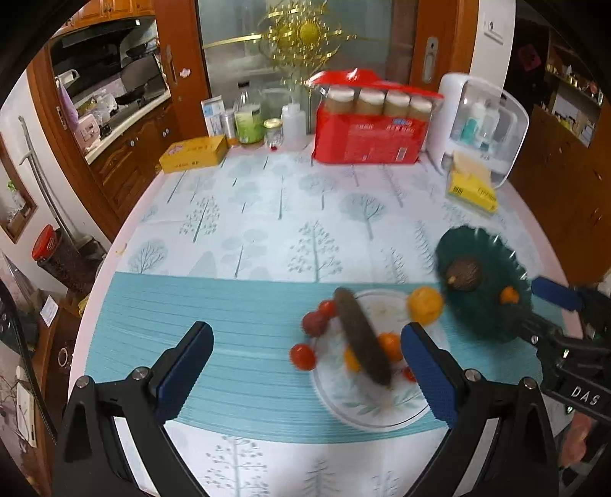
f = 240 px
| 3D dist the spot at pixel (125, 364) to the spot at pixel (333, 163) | 59.0 centimetres |
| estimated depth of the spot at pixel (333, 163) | 52.7 centimetres |
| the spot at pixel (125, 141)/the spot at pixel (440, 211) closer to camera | the spot at pixel (440, 211) |
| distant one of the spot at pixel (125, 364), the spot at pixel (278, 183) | the spot at pixel (278, 183) |
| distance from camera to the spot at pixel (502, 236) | 40.3 centimetres |
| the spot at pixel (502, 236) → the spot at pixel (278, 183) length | 54.1 centimetres |
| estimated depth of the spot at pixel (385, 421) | 22.9 centimetres |
